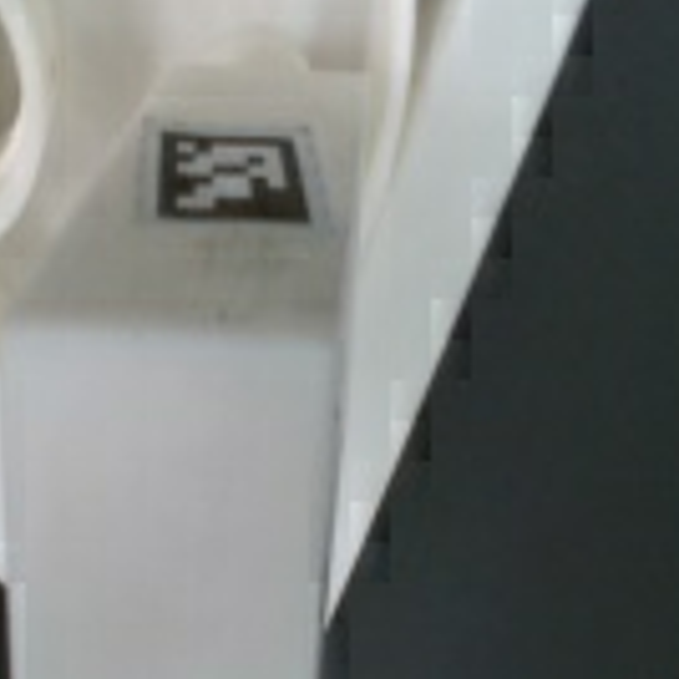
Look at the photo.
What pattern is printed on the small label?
It has a blocky pattern of white shapes inside a dark border.
distance from camera to the spot at (554, 108)? Answer in a sentence.
The camera is separated from the spot at (554, 108) by 0.187 m.
Where along the depth axis is the point near (174, 534), counting from the camera? Answer in a sentence.
From the lens, the point near (174, 534) is about 0.090 m away.
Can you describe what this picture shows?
A blurry close-up of pale plastic parts, one with a small printed marker on it, beside a plain dark area on the right.
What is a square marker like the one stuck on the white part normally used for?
helping cameras track position
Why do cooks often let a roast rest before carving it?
Resting helps the meat hold on to more of its juices when it is cut.
